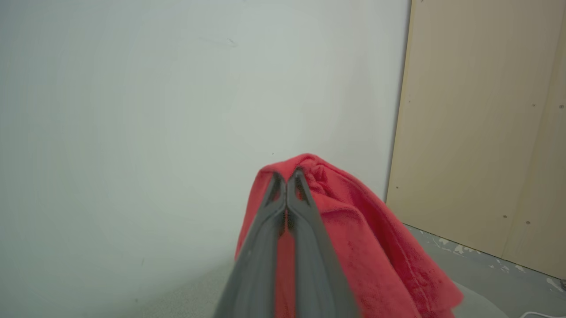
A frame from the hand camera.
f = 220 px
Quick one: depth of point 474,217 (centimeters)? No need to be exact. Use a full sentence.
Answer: Point 474,217 is at a depth of 101 centimeters.
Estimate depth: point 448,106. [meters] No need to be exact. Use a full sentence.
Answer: Measured from the camera, point 448,106 is 1.03 meters away.
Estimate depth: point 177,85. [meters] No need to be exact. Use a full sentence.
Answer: From the viewpoint of this photo, point 177,85 is 0.49 meters away.
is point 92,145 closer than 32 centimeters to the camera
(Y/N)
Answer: N
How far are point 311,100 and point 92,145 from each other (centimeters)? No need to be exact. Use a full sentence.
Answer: Measured point to point, point 311,100 and point 92,145 are 64 centimeters apart.
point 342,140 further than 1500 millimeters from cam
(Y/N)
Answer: N
